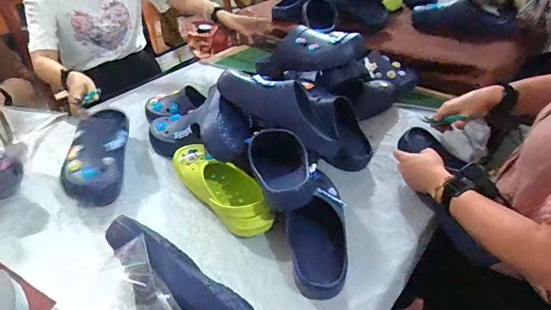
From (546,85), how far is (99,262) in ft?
3.156

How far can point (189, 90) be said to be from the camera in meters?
0.991

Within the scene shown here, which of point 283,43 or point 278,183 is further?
point 283,43

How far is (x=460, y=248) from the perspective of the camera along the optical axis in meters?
0.792

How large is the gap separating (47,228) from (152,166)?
24.0 cm

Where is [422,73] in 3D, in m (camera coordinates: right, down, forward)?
(0.412, -0.229, 1.070)

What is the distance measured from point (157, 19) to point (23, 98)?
28.93 inches

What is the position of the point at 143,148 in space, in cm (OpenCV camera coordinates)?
(-31.3, -1.5, 90.4)

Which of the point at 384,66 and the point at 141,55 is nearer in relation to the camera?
the point at 384,66

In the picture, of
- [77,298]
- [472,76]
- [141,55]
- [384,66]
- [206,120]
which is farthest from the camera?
[141,55]

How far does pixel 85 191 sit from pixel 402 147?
64.0 centimetres

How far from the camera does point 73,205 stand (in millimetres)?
770

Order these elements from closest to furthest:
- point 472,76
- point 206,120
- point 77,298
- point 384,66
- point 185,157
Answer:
point 77,298 → point 206,120 → point 185,157 → point 472,76 → point 384,66

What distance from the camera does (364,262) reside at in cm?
64.1

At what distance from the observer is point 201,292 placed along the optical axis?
52.1 centimetres

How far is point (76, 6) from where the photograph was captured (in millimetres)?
1125

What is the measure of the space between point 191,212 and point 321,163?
28.6cm

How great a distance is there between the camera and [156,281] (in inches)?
19.45

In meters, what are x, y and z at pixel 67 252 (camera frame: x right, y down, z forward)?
(-0.376, 0.176, 0.689)

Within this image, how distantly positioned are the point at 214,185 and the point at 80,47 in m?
0.716

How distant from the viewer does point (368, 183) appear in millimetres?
794

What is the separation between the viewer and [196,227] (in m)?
0.719
